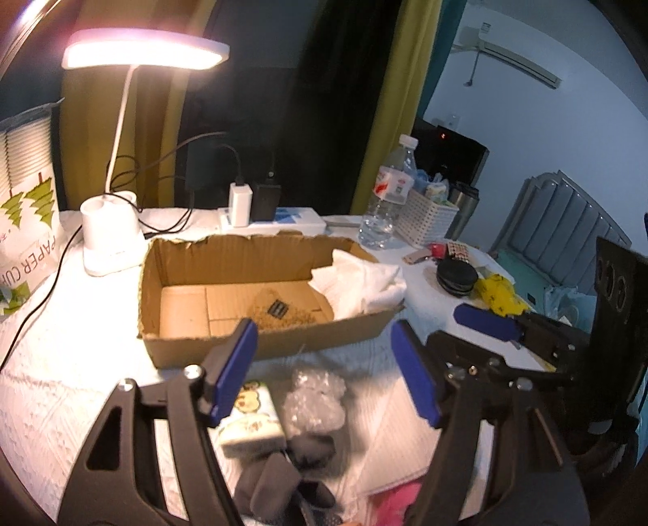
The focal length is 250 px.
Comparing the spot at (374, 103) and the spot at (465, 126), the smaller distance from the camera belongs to the spot at (374, 103).
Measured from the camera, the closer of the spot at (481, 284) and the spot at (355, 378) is the spot at (355, 378).
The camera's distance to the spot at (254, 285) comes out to 30.8 cm.
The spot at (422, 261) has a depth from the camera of 49.4 cm.
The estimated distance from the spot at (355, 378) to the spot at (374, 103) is 101.0 cm.
